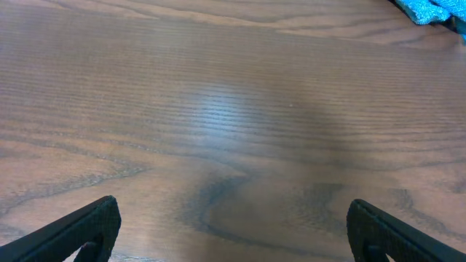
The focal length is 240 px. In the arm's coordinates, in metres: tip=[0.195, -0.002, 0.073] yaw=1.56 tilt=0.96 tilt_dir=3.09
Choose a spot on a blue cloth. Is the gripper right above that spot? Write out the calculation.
Blue cloth: pixel (418, 12)
Where the gripper would land: (223, 238)
Gap right in the image ≈ 0.242 m
Gap up in the image ≈ 0.265 m
Image right, in the arm's axes = (cos(yaw), sin(yaw)) = (cos(1.56), sin(1.56)) = (0.011, 1.000)
Image up, in the arm's axes = (-sin(yaw), cos(yaw)) = (-1.000, 0.011)
Move = gap right × image right + gap up × image up = 0.242 × (0.011, 1.000) + 0.265 × (-1.000, 0.011) = (-0.262, 0.245) m
New position = tip + move = (0.195, -0.002) + (-0.262, 0.245) = (-0.067, 0.243) m
Distance to move = √((-0.262)² + 0.245²) = 0.359 m
Lined up (within 0.02 m)? 0.359 ≥ 0.02, so no
